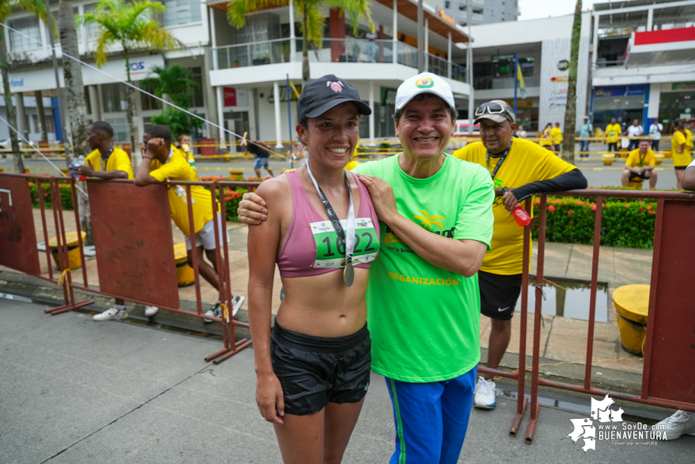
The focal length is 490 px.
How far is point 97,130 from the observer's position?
5.44m

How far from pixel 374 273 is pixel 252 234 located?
1.81 feet

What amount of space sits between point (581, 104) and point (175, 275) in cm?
3904

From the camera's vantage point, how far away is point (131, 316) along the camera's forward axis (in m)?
5.21

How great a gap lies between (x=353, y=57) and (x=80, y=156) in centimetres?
1827

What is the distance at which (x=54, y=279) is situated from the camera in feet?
19.0

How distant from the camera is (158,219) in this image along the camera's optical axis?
438 centimetres

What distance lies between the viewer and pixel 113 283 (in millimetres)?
4918

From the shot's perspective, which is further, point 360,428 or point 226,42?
point 226,42

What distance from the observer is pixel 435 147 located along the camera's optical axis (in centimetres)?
186

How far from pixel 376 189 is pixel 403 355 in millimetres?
658

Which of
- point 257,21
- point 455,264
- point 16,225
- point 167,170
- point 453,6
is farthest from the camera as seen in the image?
point 453,6

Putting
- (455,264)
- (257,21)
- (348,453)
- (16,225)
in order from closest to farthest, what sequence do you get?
(455,264) → (348,453) → (16,225) → (257,21)

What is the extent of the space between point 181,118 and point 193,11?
7.10 metres

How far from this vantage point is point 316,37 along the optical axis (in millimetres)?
19547

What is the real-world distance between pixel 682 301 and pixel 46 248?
5.90 metres

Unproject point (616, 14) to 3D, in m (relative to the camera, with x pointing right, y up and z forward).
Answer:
(22.53, 18.21, 40.75)

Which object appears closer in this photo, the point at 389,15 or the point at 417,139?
the point at 417,139

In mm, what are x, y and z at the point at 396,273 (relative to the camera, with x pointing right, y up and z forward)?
(194, -161, 1907)

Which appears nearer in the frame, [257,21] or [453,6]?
[257,21]

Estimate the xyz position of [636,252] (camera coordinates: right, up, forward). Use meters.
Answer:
(4.36, -0.30, 7.34)

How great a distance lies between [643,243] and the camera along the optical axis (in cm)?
748

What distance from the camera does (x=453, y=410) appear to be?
1982 millimetres
